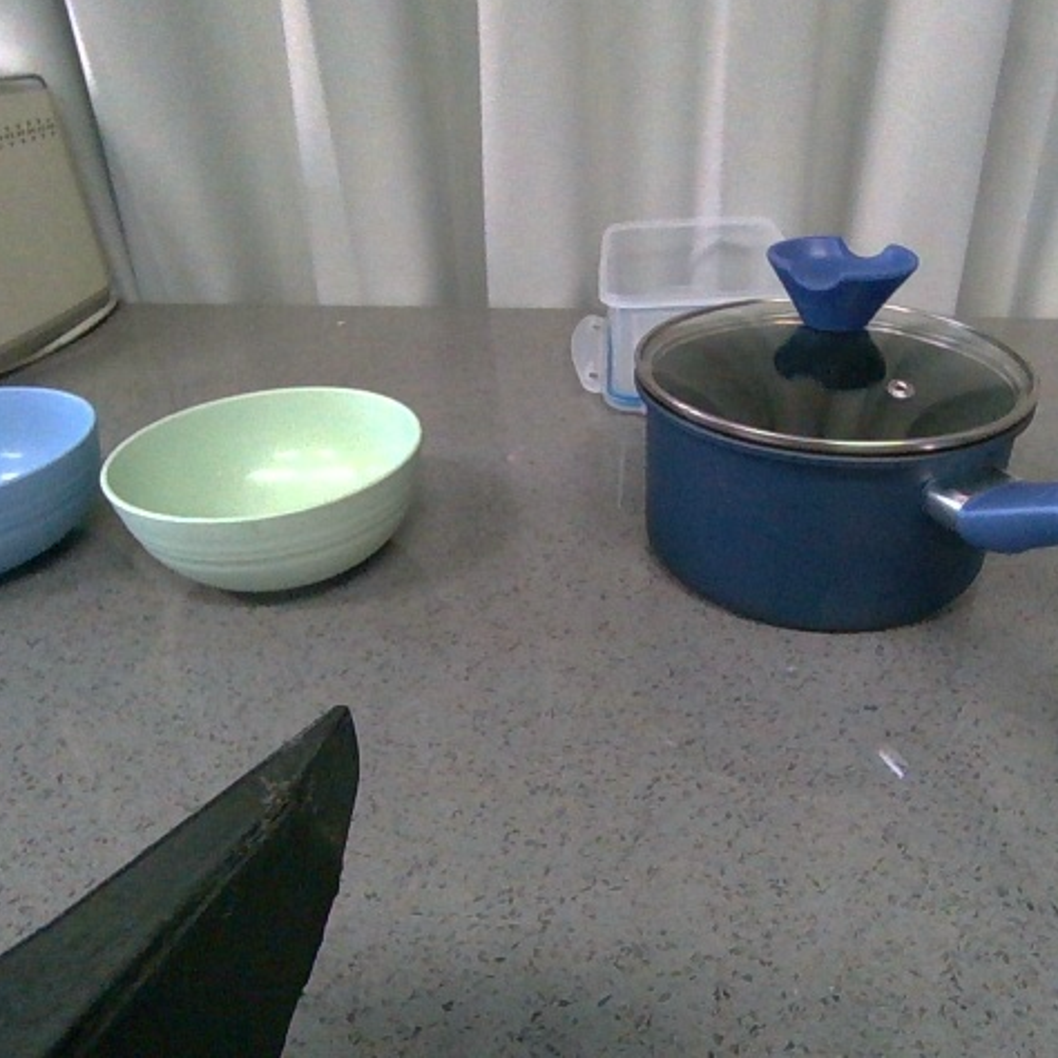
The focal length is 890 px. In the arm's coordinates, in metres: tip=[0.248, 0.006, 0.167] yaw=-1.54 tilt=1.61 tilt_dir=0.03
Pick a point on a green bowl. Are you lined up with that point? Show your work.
Green bowl: pixel (264, 485)
Where the gripper would land if lowered vertically: below the picture
Offset right in the picture ≈ -0.191 m
Offset up in the picture ≈ 0.315 m
Picture right, in the arm's axes = (cos(yaw), sin(yaw)) = (cos(-1.54), sin(-1.54)) = (0.031, -1.000)
Picture up, in the arm's axes = (-sin(yaw), cos(yaw)) = (1.000, 0.031)
Move = offset right × picture right + offset up × picture up = -0.191 × (0.031, -1.000) + 0.315 × (1.000, 0.031) = (0.309, 0.201) m
Goal = tip + move = (0.248, 0.006) + (0.309, 0.201) = (0.557, 0.207) m
Length of the move = √(0.309² + 0.201²) = 0.369 m
Lined up (within 0.02 m)? 0.369 ≥ 0.02, so no
